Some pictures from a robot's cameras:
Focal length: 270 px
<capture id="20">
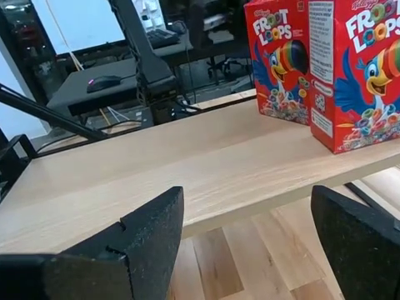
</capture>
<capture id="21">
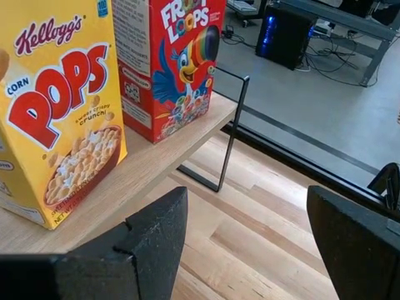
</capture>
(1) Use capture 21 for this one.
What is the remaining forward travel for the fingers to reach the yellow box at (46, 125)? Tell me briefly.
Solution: About 0.019 m.
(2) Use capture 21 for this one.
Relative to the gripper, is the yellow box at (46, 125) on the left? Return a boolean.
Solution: true
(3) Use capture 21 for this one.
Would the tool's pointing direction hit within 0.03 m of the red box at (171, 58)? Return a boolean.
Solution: false
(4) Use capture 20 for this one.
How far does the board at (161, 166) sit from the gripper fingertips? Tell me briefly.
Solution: 0.169 m.
